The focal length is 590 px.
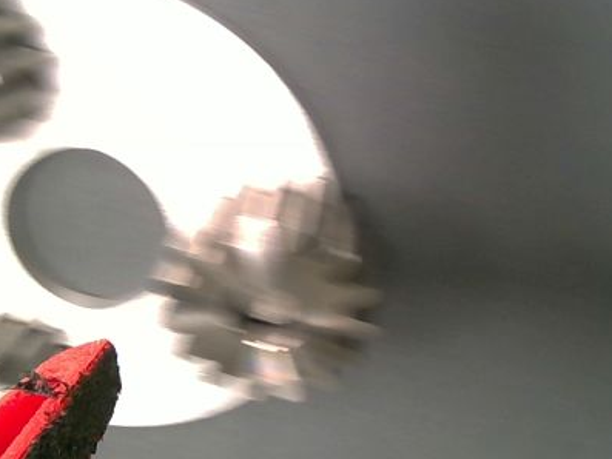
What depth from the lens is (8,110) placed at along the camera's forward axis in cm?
14.3

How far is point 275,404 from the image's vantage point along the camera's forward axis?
0.623 ft

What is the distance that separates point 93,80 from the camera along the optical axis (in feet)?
0.476

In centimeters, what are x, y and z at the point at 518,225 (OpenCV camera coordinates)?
(5.8, -0.1, 15.8)

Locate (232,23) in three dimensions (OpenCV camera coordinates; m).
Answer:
(-0.017, -0.049, 0.140)

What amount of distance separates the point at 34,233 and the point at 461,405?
137 millimetres

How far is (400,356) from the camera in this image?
17.9 centimetres

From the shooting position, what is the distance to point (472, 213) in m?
0.158

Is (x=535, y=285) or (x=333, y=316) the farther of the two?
(x=535, y=285)

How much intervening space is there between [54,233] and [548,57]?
0.140 metres

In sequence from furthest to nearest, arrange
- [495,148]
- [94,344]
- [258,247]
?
[495,148] → [258,247] → [94,344]

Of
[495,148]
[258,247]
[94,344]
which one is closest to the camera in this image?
[94,344]

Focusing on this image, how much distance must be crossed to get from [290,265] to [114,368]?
0.144 ft

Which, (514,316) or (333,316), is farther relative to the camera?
(514,316)

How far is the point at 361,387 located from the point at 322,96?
9.2 cm

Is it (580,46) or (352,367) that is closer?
(580,46)

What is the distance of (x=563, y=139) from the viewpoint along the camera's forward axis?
5.76 inches

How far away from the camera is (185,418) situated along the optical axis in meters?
0.190

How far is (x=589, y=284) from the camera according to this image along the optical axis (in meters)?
0.164

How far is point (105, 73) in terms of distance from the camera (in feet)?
0.472

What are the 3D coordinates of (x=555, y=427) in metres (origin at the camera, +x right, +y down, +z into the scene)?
(0.080, 0.063, 0.186)

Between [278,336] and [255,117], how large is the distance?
0.173 ft
